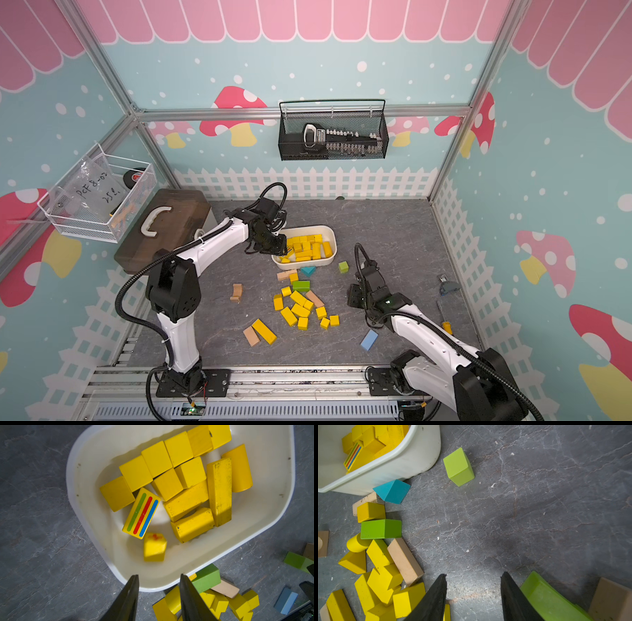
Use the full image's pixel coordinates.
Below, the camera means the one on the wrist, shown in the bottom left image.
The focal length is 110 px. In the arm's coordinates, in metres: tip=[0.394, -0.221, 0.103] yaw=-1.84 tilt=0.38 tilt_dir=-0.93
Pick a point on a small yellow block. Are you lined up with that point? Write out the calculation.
Small yellow block: pixel (154, 548)
Spot straight below the gripper: (148, 552)
Offset right in the picture: about 0.009 m
Offset up in the picture: about 0.007 m
Picture right, in the arm's axes = (cos(yaw), sin(yaw)) = (cos(-1.84), sin(-1.84)) = (-0.266, -0.964)
Picture up, in the arm's axes = (-sin(yaw), cos(yaw)) = (0.964, -0.266)
Move = offset right * picture right + offset up * picture up = 0.009 * (-0.266, -0.964) + 0.007 * (0.964, -0.266) = (0.004, -0.011) m
New position = tip + move = (0.394, -0.221) + (0.004, -0.011) = (0.398, -0.232) m
Distance to move = sqrt(0.004^2 + (-0.011)^2) = 0.012 m
Lined up (within 0.02 m)? 0.012 < 0.02, so yes
